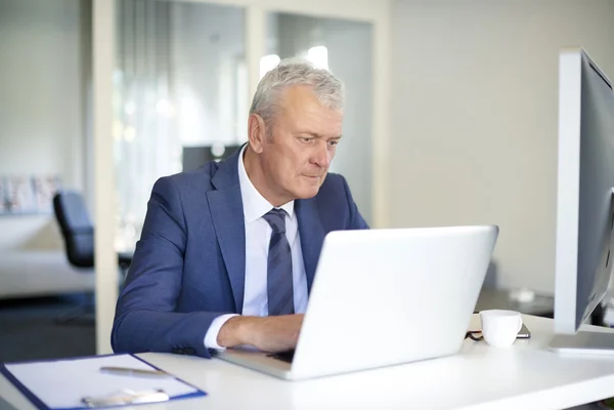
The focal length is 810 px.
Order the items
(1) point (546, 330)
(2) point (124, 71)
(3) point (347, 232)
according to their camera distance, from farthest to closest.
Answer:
(2) point (124, 71), (1) point (546, 330), (3) point (347, 232)

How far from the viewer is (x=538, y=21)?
14.5 feet

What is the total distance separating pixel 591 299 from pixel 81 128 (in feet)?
17.5

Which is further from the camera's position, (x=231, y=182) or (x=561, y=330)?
(x=231, y=182)

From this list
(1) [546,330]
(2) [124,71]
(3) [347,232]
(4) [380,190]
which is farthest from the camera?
(4) [380,190]

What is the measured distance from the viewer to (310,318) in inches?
52.8

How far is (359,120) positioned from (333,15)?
70cm

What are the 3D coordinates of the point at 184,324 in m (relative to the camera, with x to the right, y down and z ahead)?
(-0.25, 0.24, 1.63)

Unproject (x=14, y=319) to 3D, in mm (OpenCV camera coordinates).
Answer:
(-2190, 855, 6105)

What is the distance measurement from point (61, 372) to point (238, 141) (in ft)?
11.7

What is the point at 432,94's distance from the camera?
512 centimetres

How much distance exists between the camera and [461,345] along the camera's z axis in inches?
66.1

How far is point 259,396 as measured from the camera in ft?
4.27

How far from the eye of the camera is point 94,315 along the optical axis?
6250 millimetres

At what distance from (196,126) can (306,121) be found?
2711mm

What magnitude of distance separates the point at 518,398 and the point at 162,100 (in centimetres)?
365

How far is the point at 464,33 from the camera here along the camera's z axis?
193 inches

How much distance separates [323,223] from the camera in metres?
2.34

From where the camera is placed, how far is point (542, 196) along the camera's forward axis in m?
4.37

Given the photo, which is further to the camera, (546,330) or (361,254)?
(546,330)

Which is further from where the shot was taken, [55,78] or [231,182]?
[55,78]

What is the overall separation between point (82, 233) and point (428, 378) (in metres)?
4.83

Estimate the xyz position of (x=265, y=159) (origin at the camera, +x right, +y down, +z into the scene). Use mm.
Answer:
(-114, -125, 2244)
